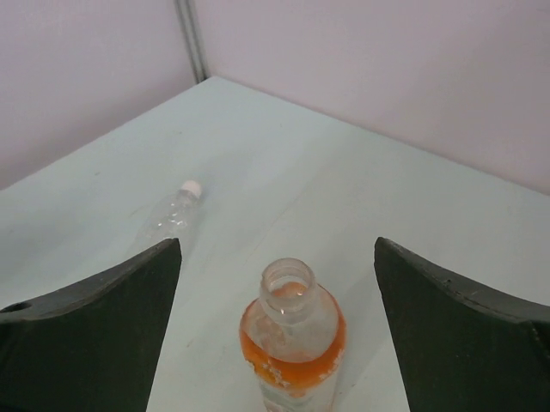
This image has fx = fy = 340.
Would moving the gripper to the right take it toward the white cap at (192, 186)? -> No.
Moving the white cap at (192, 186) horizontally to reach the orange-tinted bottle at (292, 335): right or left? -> right
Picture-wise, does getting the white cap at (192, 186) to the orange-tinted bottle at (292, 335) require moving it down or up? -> down
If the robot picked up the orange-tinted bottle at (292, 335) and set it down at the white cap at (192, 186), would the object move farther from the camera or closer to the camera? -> farther
